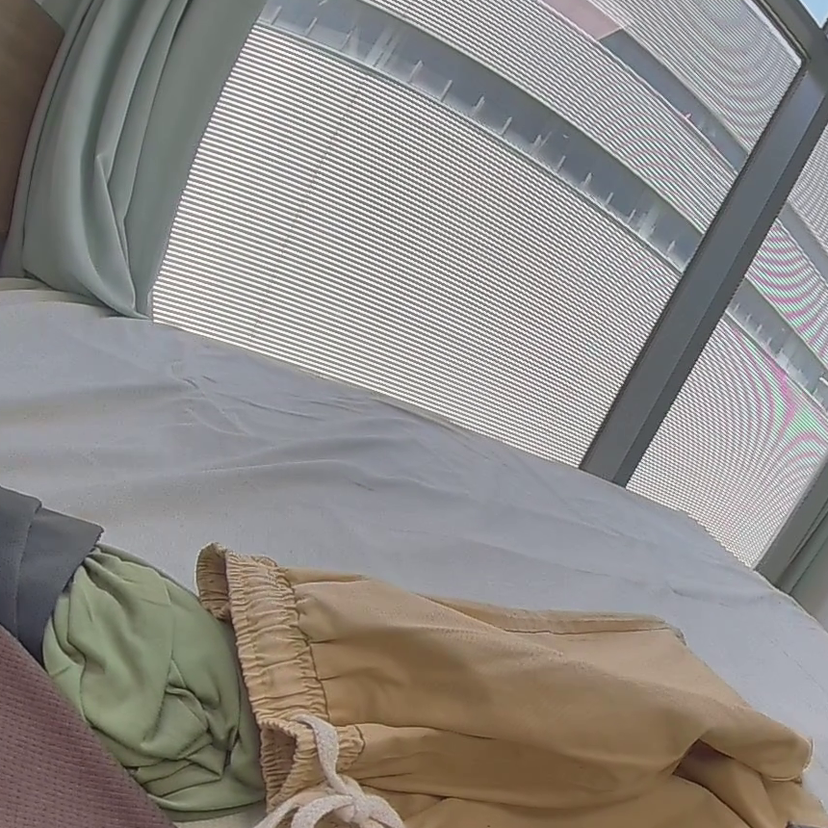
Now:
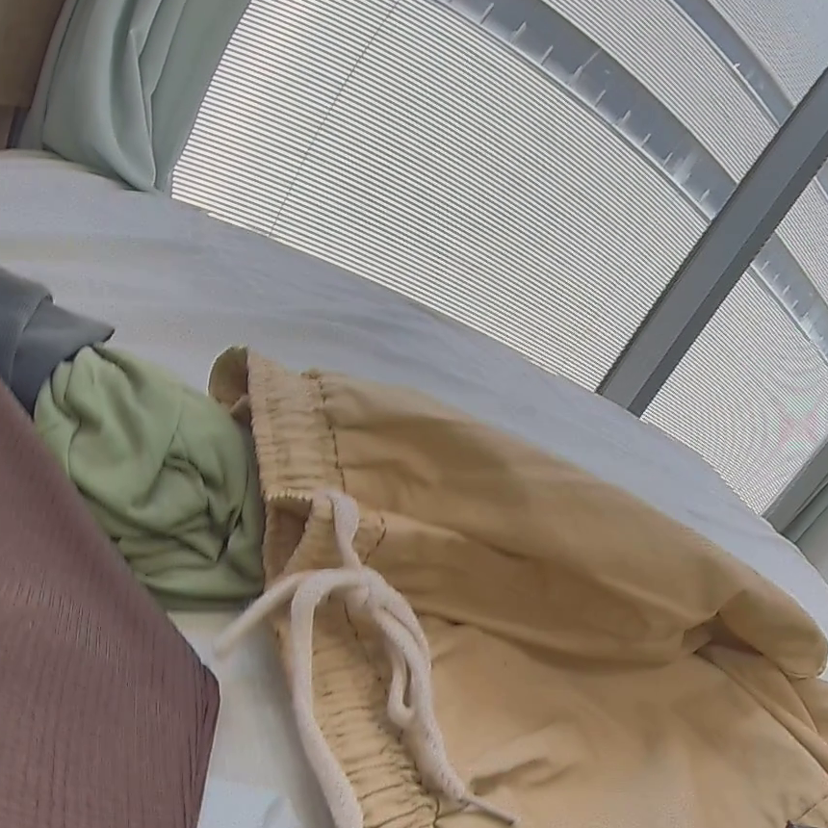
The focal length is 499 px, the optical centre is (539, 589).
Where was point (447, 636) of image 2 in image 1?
[432, 815]
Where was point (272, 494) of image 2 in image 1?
[262, 719]
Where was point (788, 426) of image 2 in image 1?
[772, 475]
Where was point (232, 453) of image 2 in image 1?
[223, 672]
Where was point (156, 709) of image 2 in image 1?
out of view
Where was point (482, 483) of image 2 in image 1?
[448, 684]
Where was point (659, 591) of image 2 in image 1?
[623, 751]
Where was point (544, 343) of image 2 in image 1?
[525, 425]
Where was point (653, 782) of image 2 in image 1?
out of view
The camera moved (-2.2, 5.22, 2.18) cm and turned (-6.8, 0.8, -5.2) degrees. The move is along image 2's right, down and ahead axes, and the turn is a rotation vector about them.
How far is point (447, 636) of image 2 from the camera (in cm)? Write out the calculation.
Match in image 1: (432, 815)
Lens distortion: too large to triangulate
Depth ≈ 19.3 cm
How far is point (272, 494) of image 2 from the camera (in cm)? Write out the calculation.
Match in image 1: (262, 719)
Lens distortion: too large to triangulate
Depth ≈ 15.7 cm
